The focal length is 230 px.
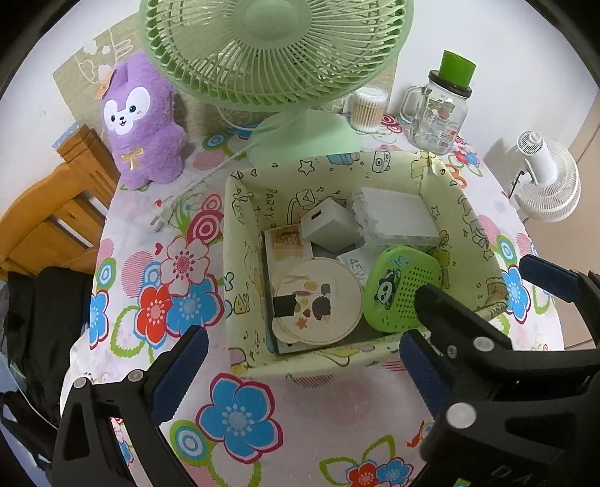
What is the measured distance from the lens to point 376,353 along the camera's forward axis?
11.2 cm

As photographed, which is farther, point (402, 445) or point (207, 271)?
point (207, 271)

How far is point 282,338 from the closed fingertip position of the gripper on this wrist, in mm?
55

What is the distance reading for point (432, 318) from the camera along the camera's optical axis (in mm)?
83

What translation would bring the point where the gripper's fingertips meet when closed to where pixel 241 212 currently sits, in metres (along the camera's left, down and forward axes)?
(0.046, -0.072, 0.037)

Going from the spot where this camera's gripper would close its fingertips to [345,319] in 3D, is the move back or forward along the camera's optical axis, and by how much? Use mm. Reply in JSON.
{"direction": "forward", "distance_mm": 45}

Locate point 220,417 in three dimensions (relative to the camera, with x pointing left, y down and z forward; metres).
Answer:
(0.079, 0.152, 0.176)

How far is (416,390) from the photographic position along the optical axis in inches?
7.16

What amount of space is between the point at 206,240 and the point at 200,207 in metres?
0.06

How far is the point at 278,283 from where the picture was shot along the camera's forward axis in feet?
0.66

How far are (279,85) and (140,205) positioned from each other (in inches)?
11.20

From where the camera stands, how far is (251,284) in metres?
0.16

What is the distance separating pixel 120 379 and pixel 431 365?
1.018 feet

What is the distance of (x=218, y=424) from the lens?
17.2 cm

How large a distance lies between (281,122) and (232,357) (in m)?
0.31

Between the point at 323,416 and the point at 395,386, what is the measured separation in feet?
0.24

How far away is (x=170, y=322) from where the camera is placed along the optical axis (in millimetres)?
217

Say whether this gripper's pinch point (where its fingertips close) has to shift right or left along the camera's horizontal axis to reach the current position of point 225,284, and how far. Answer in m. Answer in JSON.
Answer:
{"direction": "left", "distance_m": 0.046}

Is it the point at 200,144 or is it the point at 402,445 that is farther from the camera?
the point at 200,144

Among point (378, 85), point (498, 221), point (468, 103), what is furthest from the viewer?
point (468, 103)

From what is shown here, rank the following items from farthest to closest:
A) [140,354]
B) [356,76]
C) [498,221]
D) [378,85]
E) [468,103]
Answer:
1. [468,103]
2. [378,85]
3. [498,221]
4. [140,354]
5. [356,76]

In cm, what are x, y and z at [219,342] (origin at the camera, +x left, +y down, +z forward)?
(8.2, 8.1, 20.8)

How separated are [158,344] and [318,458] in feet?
0.67

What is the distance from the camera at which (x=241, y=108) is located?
0.604ft

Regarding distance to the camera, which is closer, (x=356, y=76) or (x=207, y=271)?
(x=356, y=76)

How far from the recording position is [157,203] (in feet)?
0.95

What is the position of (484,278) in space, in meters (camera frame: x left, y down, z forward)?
(-0.145, 0.014, 0.140)
